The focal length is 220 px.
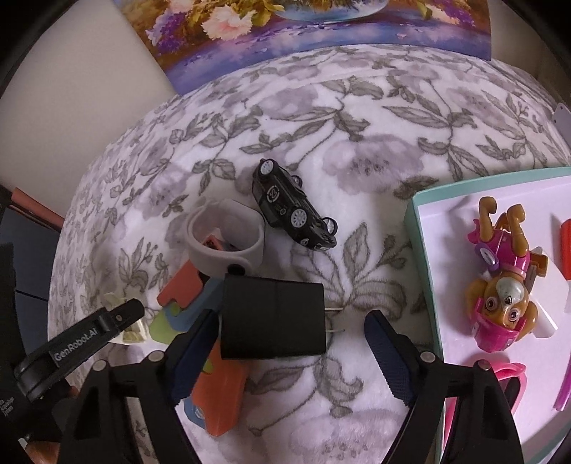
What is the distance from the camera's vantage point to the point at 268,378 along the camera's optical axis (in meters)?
0.12

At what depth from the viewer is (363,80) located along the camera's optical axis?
174 millimetres

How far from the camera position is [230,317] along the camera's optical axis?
9.6 cm

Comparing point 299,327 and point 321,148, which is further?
point 321,148

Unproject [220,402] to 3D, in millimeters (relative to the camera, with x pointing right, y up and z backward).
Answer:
(-43, -93, -107)

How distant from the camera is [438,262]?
0.11 meters

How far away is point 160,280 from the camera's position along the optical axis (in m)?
0.17

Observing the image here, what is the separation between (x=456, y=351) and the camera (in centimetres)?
9.1

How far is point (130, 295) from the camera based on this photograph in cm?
18.5

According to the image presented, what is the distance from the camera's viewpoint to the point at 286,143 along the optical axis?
175mm

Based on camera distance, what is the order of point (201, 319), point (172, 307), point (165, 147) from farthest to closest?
point (165, 147)
point (172, 307)
point (201, 319)

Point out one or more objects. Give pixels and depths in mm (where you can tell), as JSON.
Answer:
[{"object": "black charger plug", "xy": [271, 318], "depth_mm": 100}, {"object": "grey band", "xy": [225, 243]}, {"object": "cream clip", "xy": [134, 334], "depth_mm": 151}, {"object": "black toy car", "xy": [294, 211], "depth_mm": 116}, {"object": "teal box", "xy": [446, 214], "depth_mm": 115}, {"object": "flower painting", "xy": [286, 36]}]

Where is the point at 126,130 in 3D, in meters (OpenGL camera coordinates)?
(-0.412, 0.306, -0.376)

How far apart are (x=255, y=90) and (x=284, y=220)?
218 millimetres

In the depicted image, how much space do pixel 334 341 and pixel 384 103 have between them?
20.7 cm

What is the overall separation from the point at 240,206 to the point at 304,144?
0.08 m

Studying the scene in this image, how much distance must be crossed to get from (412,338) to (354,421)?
0.202 ft

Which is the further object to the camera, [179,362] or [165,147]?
[165,147]
